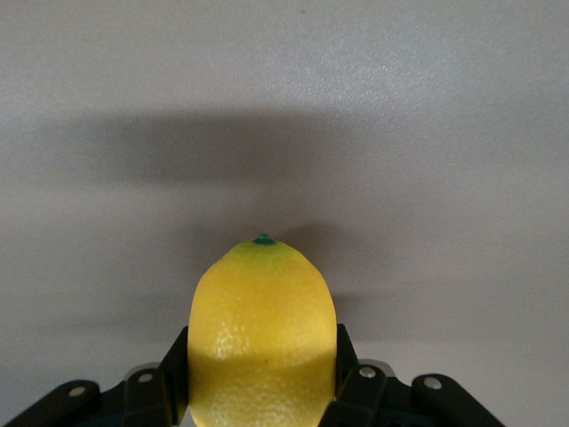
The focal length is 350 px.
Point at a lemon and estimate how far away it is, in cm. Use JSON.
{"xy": [261, 329], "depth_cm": 11.7}
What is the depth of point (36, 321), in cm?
17.8
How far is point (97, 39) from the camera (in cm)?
14.0
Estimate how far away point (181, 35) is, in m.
0.139
